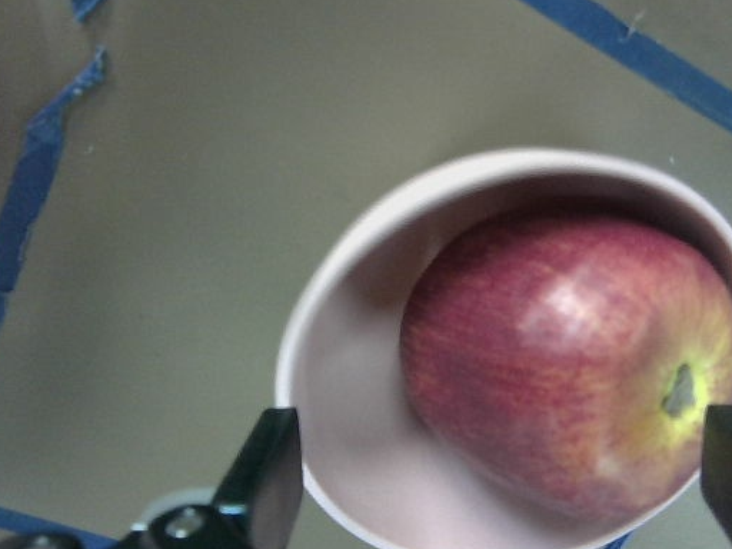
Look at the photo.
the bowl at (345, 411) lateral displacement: Left: 43 millimeters.
